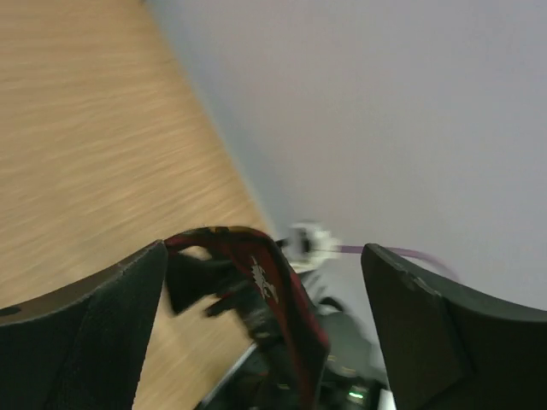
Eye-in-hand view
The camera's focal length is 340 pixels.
the spot at (361, 336) distance from viewpoint (cm) = 31.1
foreground pick, the spot at (163, 114) vs the spot at (475, 386) = spot at (475, 386)
distance from camera to the spot at (330, 295) (cm) = 78.1
extra camera distance the spot at (155, 102) compared to the spot at (507, 213) (cm) = 9.7
depth at the spot at (299, 247) (cm) = 34.2
the spot at (361, 336) ↔ the spot at (475, 386) distance (cm) = 25.5
measured distance the spot at (507, 213) to the spot at (299, 247) (cm) = 38.0
